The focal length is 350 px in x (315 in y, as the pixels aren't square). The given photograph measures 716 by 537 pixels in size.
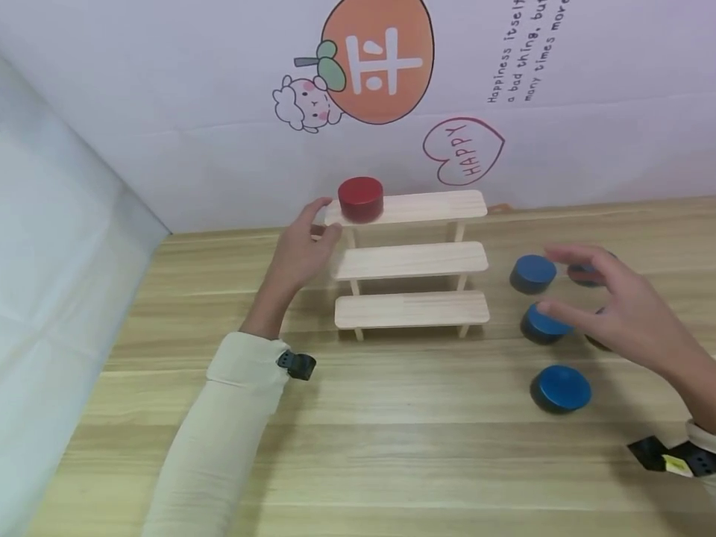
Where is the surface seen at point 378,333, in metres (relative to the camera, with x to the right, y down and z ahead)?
(0.029, 0.104, 0.508)

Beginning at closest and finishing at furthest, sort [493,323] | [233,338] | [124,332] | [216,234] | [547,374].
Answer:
1. [233,338]
2. [547,374]
3. [493,323]
4. [124,332]
5. [216,234]

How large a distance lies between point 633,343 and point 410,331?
0.857ft

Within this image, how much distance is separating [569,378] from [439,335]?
159 millimetres

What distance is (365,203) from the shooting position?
42.2cm

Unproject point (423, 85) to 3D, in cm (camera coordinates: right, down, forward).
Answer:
(7.7, -23.8, 41.7)

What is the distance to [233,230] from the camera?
65.5cm

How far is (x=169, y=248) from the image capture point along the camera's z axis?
2.117ft

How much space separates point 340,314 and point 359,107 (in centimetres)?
29.6

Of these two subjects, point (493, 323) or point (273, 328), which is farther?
point (493, 323)

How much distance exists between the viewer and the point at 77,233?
0.490 m

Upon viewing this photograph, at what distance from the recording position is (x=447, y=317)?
456 mm

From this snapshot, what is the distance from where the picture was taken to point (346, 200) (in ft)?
1.396

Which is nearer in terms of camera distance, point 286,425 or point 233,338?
point 233,338

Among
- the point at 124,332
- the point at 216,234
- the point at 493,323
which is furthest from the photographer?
the point at 216,234

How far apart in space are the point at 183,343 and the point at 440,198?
44.5cm

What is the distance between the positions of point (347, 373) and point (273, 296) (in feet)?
0.596

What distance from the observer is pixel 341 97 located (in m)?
0.432

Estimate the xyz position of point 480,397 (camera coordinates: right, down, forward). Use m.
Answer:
(0.153, 0.179, 0.448)

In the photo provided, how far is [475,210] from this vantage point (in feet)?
1.432

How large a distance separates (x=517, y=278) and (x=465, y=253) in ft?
0.419

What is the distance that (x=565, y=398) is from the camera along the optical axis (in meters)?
0.399

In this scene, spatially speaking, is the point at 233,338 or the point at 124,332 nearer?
the point at 233,338
